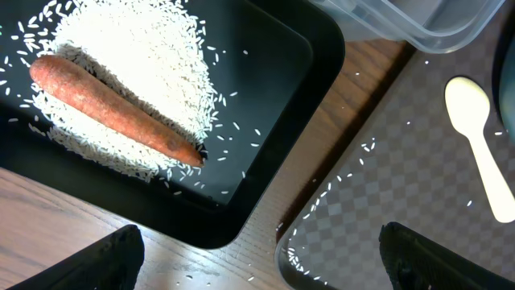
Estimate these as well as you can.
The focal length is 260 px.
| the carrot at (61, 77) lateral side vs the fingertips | Left. |
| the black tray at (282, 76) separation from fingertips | 14.2 cm. |
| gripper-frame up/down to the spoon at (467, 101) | Up by 0.8 cm. |
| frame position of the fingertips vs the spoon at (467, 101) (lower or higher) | Lower. |
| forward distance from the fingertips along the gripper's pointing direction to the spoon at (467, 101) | 14.4 cm. |
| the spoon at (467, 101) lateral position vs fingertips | Right by 17.8 cm. |
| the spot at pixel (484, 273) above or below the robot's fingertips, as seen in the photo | Below. |
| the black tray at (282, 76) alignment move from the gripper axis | Right by 1.8 cm / up by 3.0 cm. |
